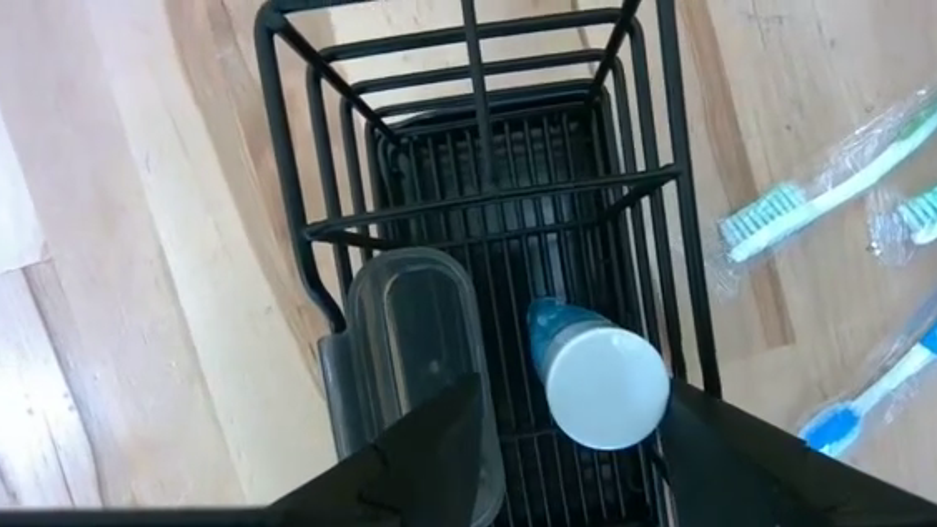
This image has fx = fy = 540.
how much to move the arm left or right and up or down so it lines up with the white cap located at (598, 378)
I need it in cm. Roughly is fine. Digits only. Count right and up as positive. 0, 1
